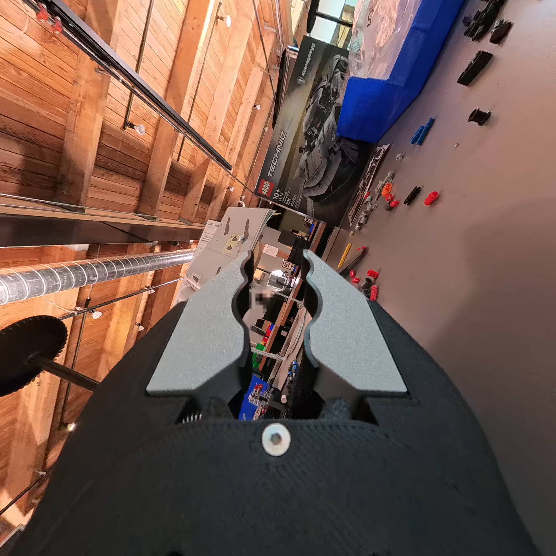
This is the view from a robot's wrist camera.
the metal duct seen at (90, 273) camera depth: 226.3 centimeters
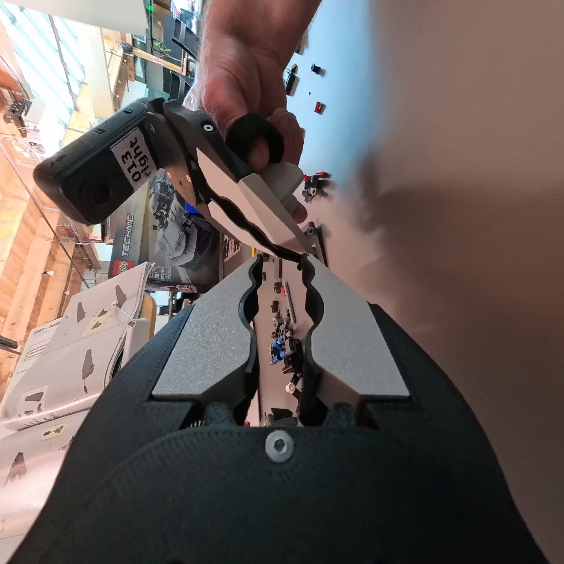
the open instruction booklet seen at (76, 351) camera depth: 37.1 centimeters
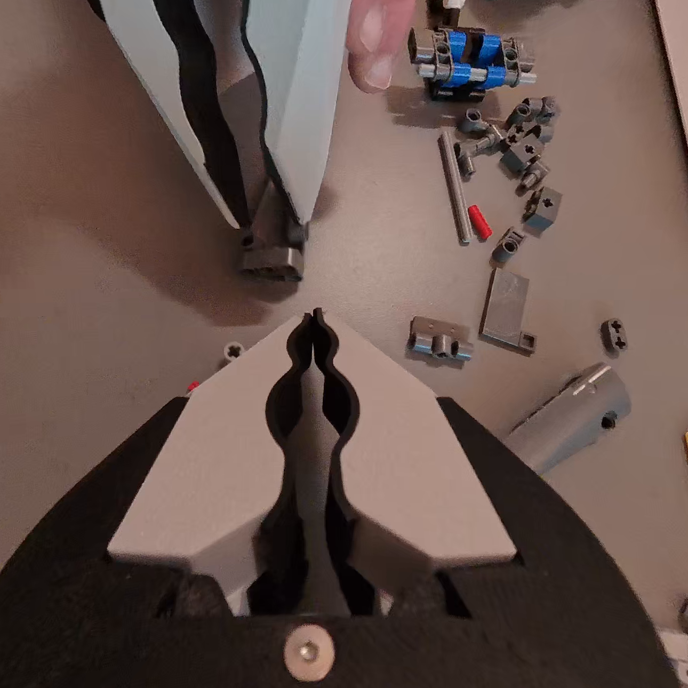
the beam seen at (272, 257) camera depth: 15.7 centimeters
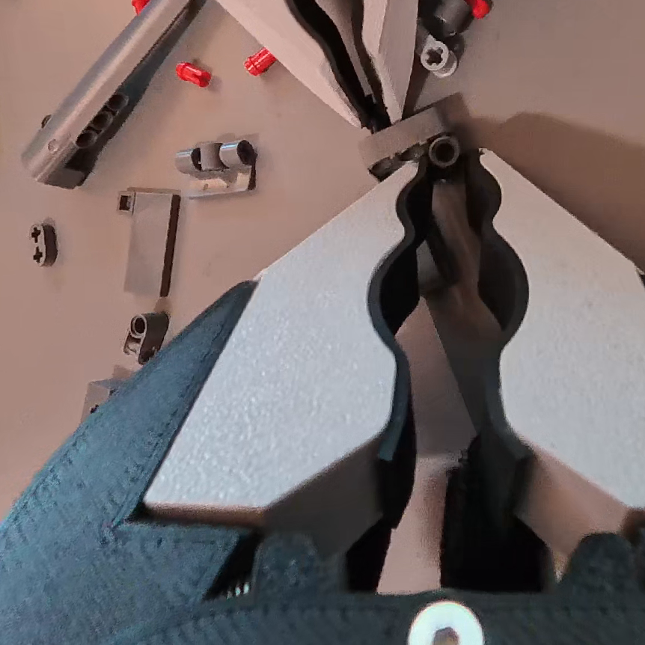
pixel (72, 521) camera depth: 7.3 centimeters
